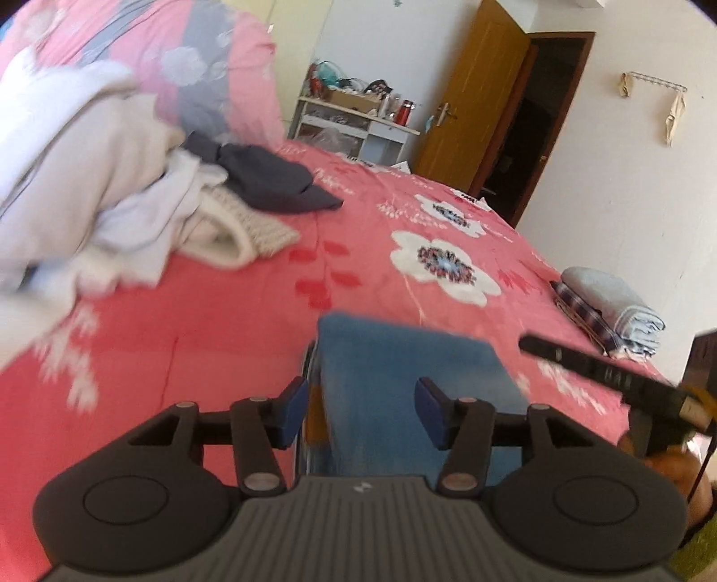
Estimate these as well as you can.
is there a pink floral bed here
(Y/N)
Y
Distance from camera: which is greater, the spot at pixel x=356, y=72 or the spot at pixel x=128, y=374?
The spot at pixel x=356, y=72
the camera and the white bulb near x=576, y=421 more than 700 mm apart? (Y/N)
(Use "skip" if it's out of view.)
skip
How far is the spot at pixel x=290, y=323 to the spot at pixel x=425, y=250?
387 mm
